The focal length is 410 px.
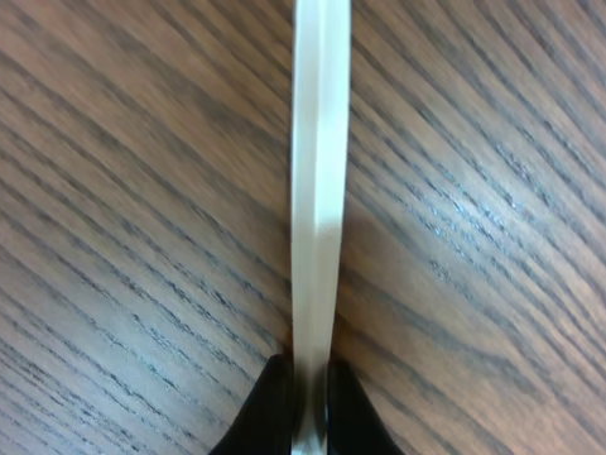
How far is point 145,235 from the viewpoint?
0.311 ft

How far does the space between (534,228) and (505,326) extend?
0.025 metres

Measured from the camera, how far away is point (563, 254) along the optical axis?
0.092m

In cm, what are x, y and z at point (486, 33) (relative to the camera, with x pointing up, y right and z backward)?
(4.0, 3.8, -8.2)

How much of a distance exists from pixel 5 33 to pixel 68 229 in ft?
0.139

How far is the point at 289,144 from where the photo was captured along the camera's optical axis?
0.292ft

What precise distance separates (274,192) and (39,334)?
68 millimetres

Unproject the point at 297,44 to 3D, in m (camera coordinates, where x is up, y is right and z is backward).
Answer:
(0.037, -0.001, -0.084)

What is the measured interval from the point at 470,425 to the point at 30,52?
0.134 metres

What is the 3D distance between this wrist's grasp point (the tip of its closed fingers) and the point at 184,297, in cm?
3.4

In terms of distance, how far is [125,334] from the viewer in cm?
10.1

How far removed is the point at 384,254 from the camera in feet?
0.308

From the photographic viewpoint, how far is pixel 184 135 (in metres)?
0.089

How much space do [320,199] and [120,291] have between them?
52 mm

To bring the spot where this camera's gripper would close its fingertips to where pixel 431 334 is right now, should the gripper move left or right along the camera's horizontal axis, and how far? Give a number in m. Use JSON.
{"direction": "right", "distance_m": 0.029}

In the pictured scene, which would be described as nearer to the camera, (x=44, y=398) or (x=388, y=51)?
(x=388, y=51)

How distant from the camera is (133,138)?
0.090 metres

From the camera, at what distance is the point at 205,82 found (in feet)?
0.284

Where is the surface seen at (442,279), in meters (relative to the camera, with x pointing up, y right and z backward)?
(-0.012, 0.033, -0.095)

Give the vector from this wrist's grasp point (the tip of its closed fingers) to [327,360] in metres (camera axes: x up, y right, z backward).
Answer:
(0.002, 0.004, -0.002)

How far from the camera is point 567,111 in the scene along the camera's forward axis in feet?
0.280

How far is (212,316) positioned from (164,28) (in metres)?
0.064
